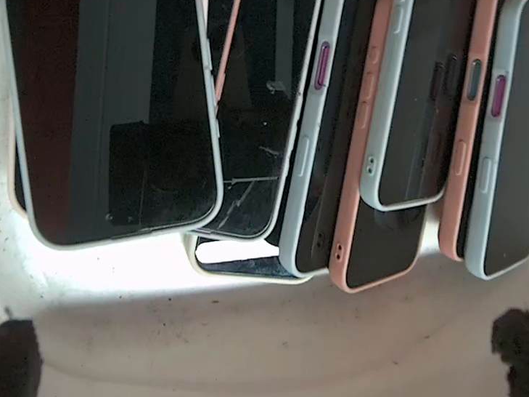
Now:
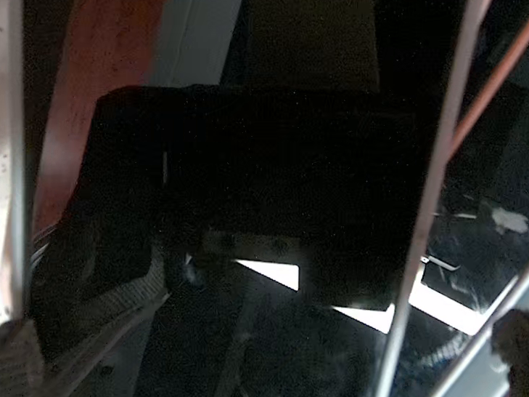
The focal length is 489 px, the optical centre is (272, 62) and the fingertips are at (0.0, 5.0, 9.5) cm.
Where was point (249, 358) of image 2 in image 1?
[149, 166]
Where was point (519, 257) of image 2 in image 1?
[287, 106]
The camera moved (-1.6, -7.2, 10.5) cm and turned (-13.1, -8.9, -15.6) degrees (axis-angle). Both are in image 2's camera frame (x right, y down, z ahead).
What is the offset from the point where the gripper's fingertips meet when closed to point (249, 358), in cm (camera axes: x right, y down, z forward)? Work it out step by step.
In image 1: (149, 166)
Lens distortion: small
Corrected for the turn = (149, 166) rotated by (13.1, 8.9, 15.6) degrees = (221, 27)
Parallax in y = 27 - 358 = -331 px
Pixels from centre = 27 - 62 = -35 px
Depth = (focal length * move down - pixels from centre * move ahead) / parallax = (489 * (-7.2) - (-35) * 10.5) / (-331) = (-3520.8 - (-367.5)) / (-331) = -3153.3 / (-331) = 9.5 cm
Right of the camera ~ -0.5 cm
Down from the camera ~ 5.4 cm
Offset = (right, down, depth) - fingertips = (-0.5, 5.4, 9.5) - (0.0, 5.0, 9.5) = (-0.5, 0.4, 0.0) cm
Between the fingers? yes
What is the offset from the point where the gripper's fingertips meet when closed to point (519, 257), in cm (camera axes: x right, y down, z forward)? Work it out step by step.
In image 1: (287, 106)
Lens distortion: small
Corrected for the turn = (287, 106) rotated by (13.1, 8.9, 15.6) degrees = (366, 8)
Parallax in y = 8 - 257 = -249 px
Pixels from centre = 8 - 62 = -54 px
Depth = (focal length * move down - pixels from centre * move ahead) / parallax = (489 * (-7.2) - (-54) * 10.5) / (-249) = (-3520.8 - (-567)) / (-249) = -2953.8 / (-249) = 11.9 cm
Right of the camera ~ 6.1 cm
Down from the camera ~ 4.4 cm
Offset = (right, down, depth) - fingertips = (6.1, 4.4, 11.9) - (0.0, 5.0, 9.5) = (6.1, -0.6, 2.4) cm
Between the fingers? no
